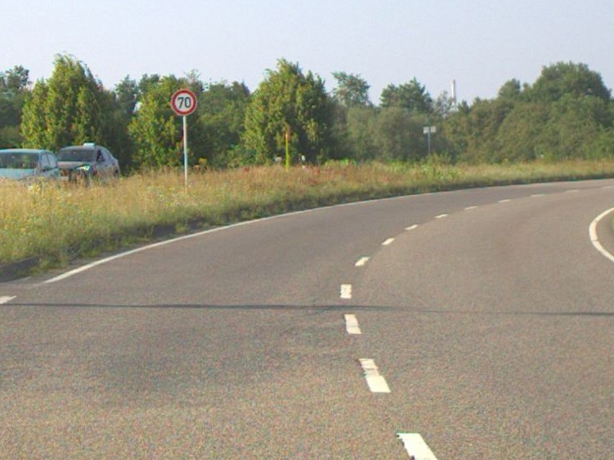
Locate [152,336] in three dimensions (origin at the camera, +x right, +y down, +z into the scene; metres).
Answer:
(-1.27, 0.87, 23.54)

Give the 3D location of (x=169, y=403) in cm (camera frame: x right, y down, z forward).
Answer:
(-83, 105, 1738)

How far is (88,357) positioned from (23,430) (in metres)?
5.37

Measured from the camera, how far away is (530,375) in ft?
64.9

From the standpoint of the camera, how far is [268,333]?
24.1 m

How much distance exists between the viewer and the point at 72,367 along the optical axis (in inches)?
789

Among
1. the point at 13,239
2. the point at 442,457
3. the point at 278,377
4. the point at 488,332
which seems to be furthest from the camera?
the point at 13,239

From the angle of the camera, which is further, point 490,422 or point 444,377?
point 444,377

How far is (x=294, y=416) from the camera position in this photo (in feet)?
54.4

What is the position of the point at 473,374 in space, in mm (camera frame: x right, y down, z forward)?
(1150, 992, 19829)

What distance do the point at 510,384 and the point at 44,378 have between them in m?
3.10

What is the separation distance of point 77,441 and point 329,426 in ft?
5.32

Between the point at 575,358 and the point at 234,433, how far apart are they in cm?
644

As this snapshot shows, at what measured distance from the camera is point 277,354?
21569mm

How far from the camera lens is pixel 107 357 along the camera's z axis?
68.7ft

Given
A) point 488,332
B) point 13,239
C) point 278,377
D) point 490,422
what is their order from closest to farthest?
point 490,422, point 278,377, point 488,332, point 13,239

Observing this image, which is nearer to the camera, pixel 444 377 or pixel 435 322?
pixel 444 377

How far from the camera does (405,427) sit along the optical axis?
52.5 feet

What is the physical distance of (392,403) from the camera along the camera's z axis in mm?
17585

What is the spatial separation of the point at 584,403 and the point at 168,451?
4.11 m

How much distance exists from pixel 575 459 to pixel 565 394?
384 cm

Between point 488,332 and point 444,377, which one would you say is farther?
point 488,332

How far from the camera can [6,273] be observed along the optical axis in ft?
108
